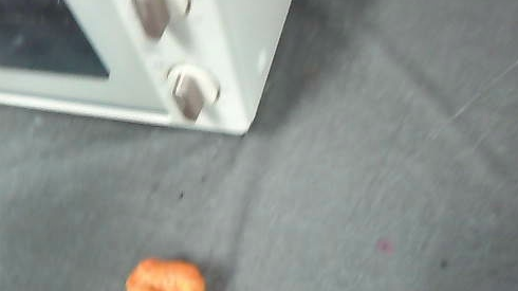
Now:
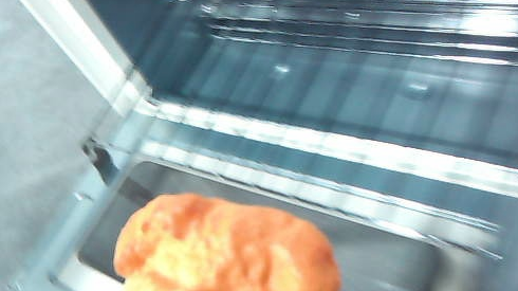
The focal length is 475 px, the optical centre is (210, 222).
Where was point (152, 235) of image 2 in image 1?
moved
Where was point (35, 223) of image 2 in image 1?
out of view
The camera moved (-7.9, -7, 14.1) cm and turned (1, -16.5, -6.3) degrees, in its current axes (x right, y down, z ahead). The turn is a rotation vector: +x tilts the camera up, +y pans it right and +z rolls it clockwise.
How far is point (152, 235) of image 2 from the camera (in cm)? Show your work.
Same point in image 1: it moved, so can't triangulate
Estimated depth: about 9.9 cm
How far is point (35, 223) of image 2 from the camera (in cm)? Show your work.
Same point in image 1: out of view, so can't triangulate
Estimated depth: about 43.0 cm
